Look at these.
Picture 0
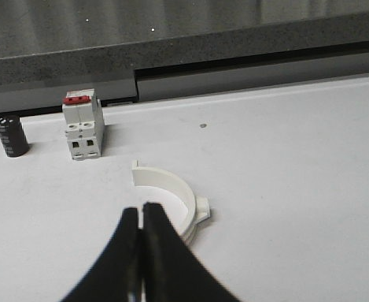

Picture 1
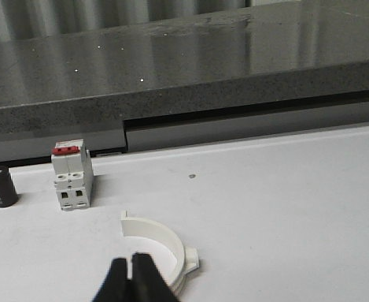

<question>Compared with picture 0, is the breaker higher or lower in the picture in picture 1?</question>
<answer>lower</answer>
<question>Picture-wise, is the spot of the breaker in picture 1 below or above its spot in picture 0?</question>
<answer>below</answer>
